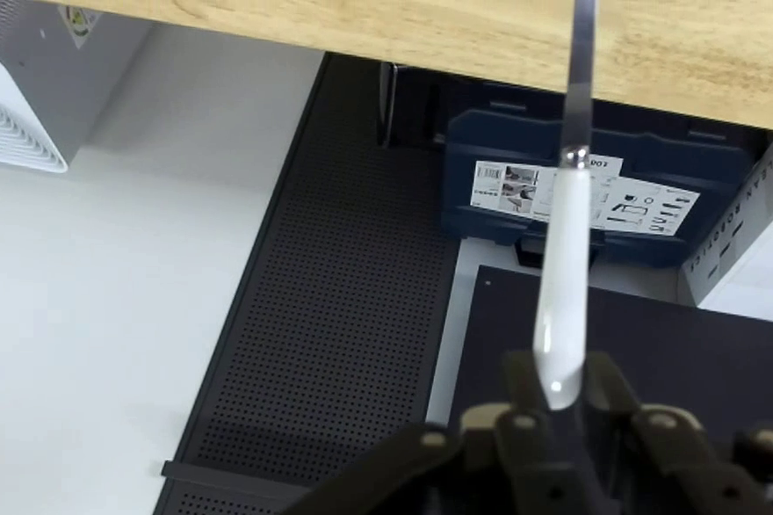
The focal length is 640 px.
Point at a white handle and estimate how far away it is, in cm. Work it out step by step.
Position in the image: (559, 317)
Edge pixels: (557, 410), (565, 167)
Span in the image = sqrt((565 - 557)^2 + (410 - 167)^2) = 243 px
True span ≈ 5.9 cm
Distance = focal length * true span / span in the image = 640 * 5.9 / 243 = 15.5 cm
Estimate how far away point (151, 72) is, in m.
1.117
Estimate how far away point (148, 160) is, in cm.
104.5
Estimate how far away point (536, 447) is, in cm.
11.8
